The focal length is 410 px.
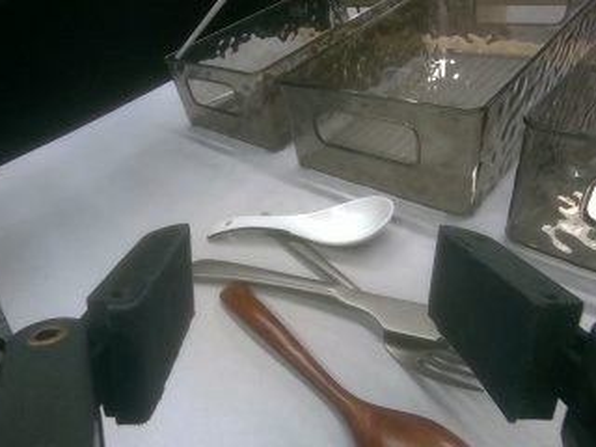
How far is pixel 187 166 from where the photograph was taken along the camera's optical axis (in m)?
0.390

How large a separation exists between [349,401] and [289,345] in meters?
0.043

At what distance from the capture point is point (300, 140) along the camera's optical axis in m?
0.326

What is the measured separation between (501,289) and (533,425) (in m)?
0.128

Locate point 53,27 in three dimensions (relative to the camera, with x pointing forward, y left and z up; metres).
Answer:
(1.075, 0.678, 0.545)

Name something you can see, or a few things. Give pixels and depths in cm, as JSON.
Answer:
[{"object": "wooden spoon", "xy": [310, 367], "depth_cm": 20.1}, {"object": "metal fork", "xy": [382, 323], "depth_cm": 20.9}, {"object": "white ceramic spoon", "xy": [319, 224], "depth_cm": 27.4}]

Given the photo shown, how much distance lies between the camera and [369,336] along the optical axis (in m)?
0.215

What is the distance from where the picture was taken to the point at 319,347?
215 mm

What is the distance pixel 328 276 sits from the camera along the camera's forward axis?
0.249 m

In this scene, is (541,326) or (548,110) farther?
(548,110)

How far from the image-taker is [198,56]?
443mm

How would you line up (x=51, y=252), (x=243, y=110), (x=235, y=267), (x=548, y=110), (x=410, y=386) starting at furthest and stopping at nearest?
(x=243, y=110) > (x=51, y=252) > (x=235, y=267) > (x=548, y=110) > (x=410, y=386)

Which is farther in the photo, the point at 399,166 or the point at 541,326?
the point at 399,166

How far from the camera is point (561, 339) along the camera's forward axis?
0.072m

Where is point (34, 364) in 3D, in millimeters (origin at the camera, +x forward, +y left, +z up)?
(56, 38, -20)

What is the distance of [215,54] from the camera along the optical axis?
0.459 metres

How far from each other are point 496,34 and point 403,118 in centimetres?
26.7

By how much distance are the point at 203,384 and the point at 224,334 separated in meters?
0.031
